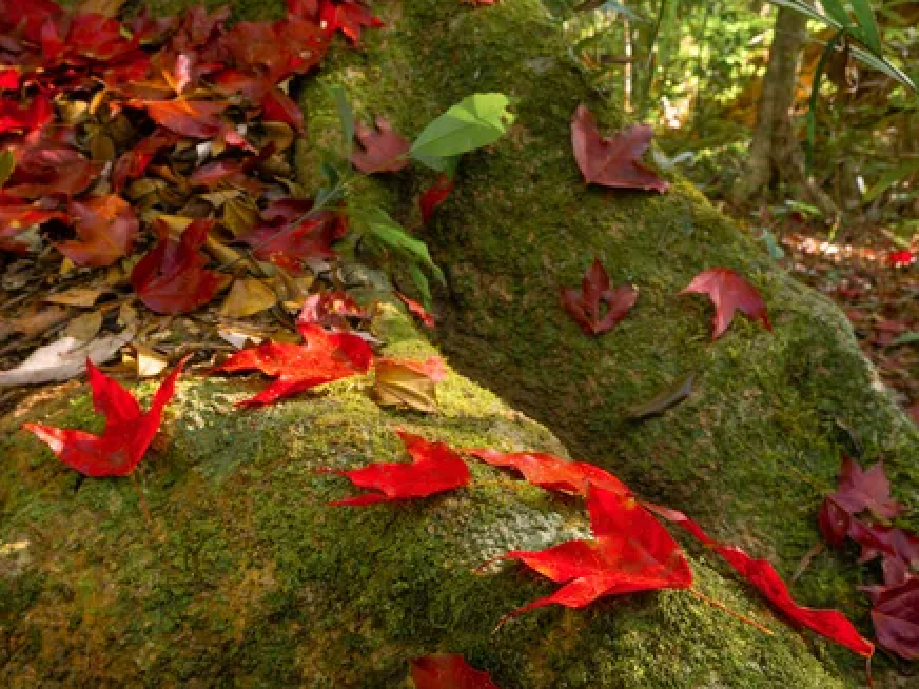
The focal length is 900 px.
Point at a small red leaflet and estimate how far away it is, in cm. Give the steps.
Position in the image: (610, 557)
Opposite edges: (502, 620), (675, 542)
Size in pixels = √((675 - 502)² + (620 - 542)²) = 190 px
Physical size ≈ 8.7 cm
Depth = focal length × physical size / size in pixels = 900 × 8.7 / 190 = 41.2 cm
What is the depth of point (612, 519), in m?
0.420
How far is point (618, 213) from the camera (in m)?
0.764
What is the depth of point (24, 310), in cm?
61.1
